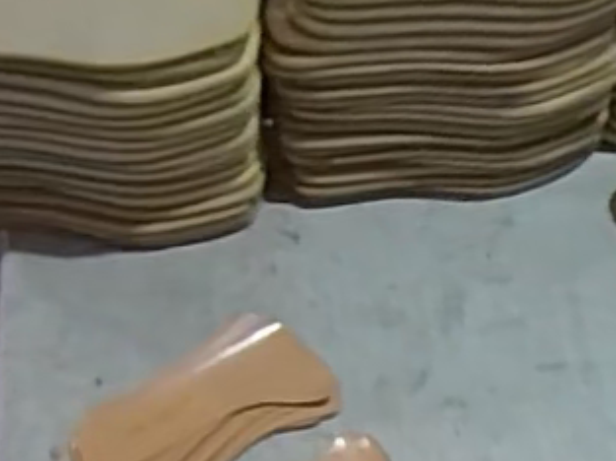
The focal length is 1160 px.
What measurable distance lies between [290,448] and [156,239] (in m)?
0.173

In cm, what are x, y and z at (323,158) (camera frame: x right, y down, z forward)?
(1.1, -5.0, 81.0)

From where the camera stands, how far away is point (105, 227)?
0.784 meters

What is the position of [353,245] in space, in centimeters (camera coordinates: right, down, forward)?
(3.2, 1.0, 81.8)

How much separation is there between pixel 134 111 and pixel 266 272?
169mm

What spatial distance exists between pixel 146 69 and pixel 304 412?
0.235 metres

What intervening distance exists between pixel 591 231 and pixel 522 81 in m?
0.145

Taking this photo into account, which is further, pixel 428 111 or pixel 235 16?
pixel 428 111

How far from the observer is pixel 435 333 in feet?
2.595

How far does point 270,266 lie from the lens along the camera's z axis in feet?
2.643

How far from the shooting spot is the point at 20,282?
0.770m

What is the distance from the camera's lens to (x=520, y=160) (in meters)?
0.831

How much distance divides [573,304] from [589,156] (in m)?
0.134

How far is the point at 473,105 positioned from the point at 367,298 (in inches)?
5.92

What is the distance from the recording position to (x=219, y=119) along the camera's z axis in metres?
0.716

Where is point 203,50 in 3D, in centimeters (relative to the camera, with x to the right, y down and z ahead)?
(-6.0, -10.4, 67.1)

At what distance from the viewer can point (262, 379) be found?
2.432 ft

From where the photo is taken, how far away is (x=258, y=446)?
0.723 meters

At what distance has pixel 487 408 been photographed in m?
0.762

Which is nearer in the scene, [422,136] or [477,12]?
[477,12]
